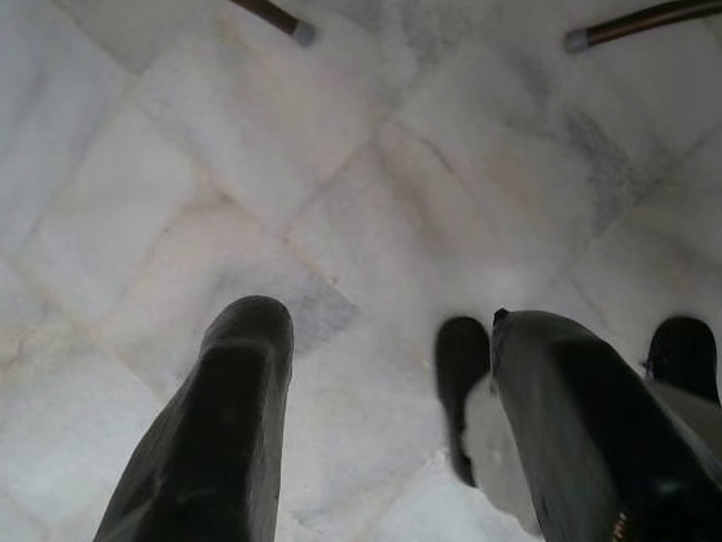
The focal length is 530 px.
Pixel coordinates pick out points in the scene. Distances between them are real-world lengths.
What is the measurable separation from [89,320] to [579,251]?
0.632m

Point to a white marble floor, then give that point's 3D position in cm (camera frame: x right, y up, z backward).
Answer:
(251,155), at (-14.2, 14.9, -66.9)

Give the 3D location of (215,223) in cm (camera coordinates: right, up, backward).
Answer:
(-18.9, 6.2, -66.9)

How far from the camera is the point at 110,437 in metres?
0.669

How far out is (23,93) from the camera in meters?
0.691

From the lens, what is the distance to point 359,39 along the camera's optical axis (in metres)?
0.663

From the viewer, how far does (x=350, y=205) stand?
66.3 cm

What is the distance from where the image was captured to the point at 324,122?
2.183ft

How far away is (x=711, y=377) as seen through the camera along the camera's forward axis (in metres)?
0.618

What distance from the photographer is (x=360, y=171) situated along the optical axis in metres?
0.663

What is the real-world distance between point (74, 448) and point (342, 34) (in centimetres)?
64.3

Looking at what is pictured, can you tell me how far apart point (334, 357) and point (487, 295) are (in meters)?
0.206

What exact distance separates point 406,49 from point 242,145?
24.2 cm

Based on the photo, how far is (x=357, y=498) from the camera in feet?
2.153

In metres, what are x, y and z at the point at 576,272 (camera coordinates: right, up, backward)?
(0.264, -0.001, -0.650)
